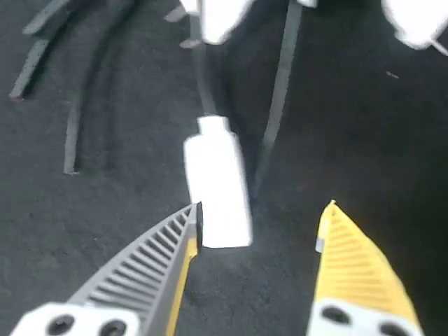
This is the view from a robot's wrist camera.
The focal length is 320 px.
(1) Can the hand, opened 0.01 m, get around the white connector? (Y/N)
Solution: N
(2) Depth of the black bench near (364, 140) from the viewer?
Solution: Its depth is about 0.152 m.
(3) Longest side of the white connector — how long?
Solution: It's 0.057 m long.
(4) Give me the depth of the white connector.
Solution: Maybe 0.133 m.
